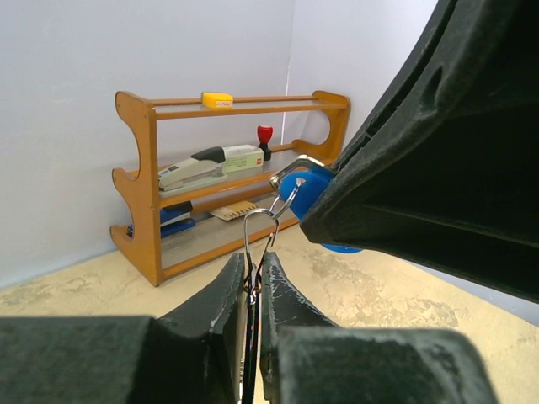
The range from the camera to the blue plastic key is 0.12m.
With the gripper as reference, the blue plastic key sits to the right.
